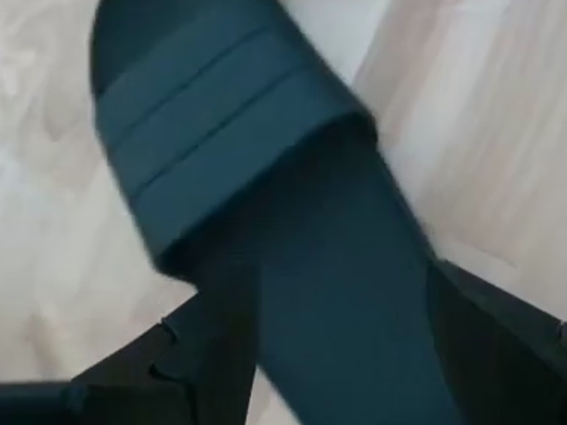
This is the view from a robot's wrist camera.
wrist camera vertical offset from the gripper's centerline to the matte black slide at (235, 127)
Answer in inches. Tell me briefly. Around 1.0 inches up, I think.
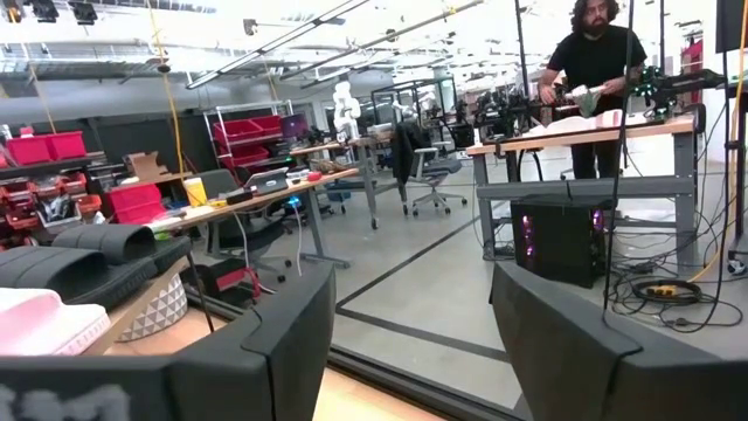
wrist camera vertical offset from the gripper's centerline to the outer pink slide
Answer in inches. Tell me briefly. Around 4.2 inches down, I think.
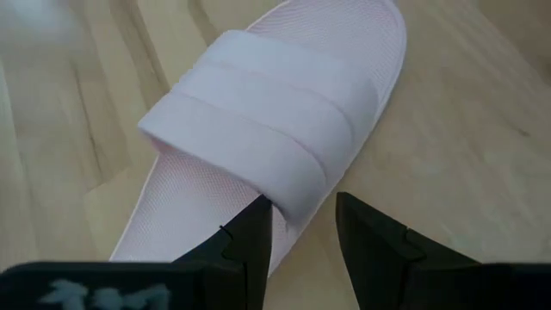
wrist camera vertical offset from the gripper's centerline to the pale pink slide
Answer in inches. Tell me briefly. Around 0.9 inches up, I think.
